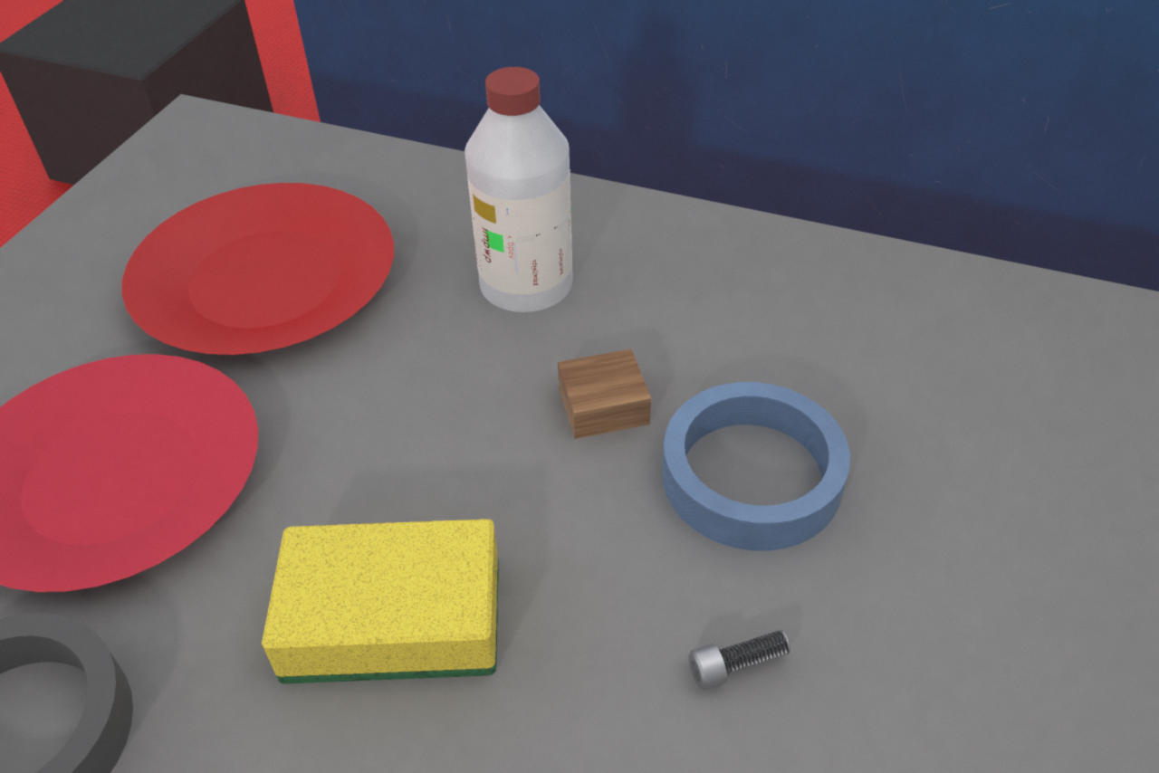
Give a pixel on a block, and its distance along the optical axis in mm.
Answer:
(604, 393), 590 mm

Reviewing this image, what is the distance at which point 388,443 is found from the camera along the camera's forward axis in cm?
59.6

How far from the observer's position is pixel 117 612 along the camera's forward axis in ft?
1.715

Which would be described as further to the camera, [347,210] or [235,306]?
[347,210]

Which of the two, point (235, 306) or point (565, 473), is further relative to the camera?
point (235, 306)

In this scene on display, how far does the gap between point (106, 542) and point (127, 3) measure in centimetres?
150.1

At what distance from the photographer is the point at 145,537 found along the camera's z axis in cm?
54.3

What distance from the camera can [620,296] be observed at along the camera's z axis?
680mm

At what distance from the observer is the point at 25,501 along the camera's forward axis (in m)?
0.567

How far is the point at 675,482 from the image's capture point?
545 mm

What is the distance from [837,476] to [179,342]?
0.389 metres

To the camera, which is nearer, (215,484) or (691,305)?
(215,484)

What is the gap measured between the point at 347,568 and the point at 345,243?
0.284 metres

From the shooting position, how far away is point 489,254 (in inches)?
25.43

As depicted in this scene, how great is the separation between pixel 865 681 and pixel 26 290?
1.880 ft

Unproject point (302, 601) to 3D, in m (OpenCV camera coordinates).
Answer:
(-0.127, 0.099, 0.484)

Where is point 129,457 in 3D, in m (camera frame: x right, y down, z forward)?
(-0.251, 0.040, 0.587)

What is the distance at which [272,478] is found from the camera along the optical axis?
580mm
